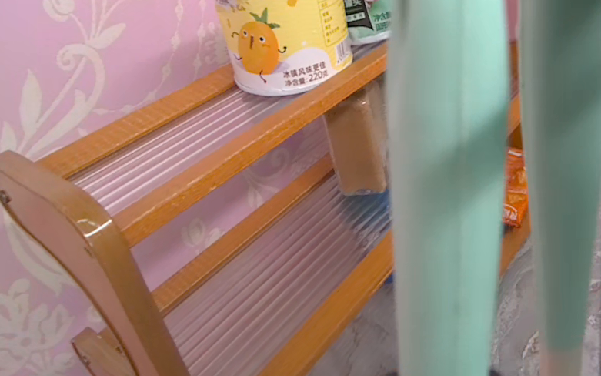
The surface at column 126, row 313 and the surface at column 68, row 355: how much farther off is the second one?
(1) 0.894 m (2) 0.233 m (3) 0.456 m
2
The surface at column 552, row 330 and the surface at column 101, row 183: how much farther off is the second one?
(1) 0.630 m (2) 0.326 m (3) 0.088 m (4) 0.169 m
4
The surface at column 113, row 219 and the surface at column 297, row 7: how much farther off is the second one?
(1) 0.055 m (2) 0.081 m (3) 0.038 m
1
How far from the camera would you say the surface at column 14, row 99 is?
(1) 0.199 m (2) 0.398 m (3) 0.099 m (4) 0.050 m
2
